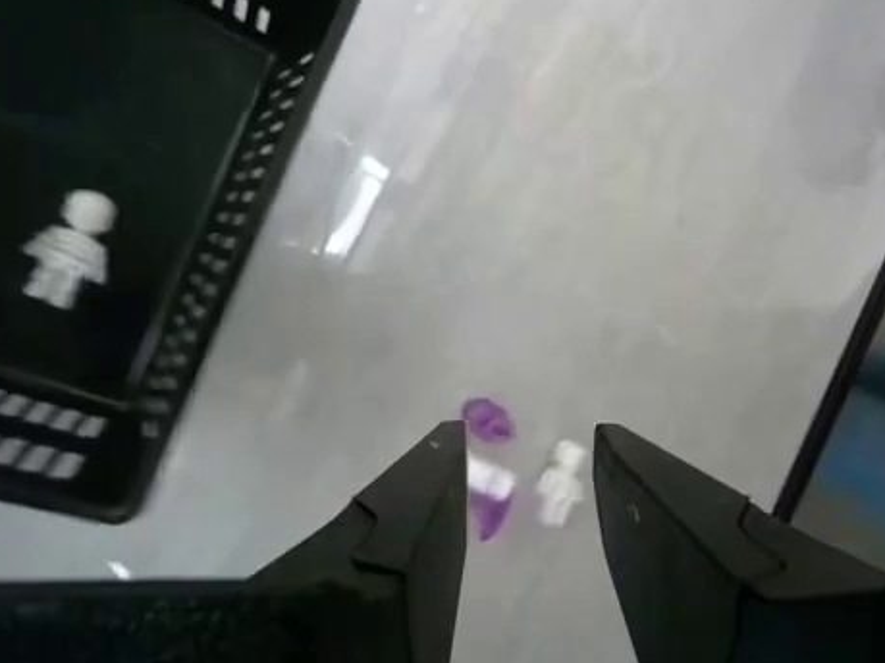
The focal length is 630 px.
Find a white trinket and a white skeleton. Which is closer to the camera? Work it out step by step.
White trinket: pixel (562, 484), depth ~ 26.6 cm
White skeleton: pixel (68, 247), depth ~ 18.0 cm
Depths: 18.0 < 26.6
Answer: white skeleton
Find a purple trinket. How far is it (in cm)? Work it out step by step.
Location: (486, 421)
Edges: (476, 398), (500, 444)
Apparent size = sqrt((500 - 476)**2 + (444 - 398)**2) = 52 px
Real size ~ 2.2 cm
Distance from the camera = focal length * real size / apparent size = 630 * 2.2 / 52 = 26.7 cm
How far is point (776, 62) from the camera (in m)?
0.276
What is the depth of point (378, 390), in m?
0.234
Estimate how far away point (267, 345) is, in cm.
21.8
